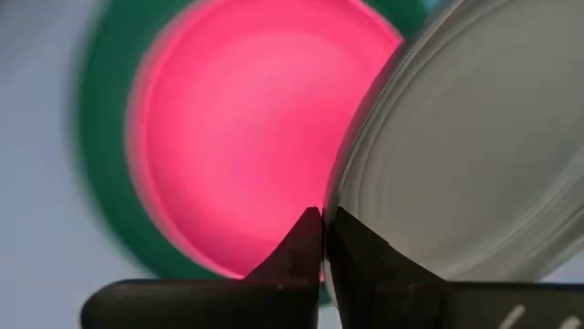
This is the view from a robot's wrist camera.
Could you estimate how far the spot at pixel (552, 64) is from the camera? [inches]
5in
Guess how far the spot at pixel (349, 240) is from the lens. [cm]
8cm
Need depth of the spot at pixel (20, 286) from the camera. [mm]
175mm
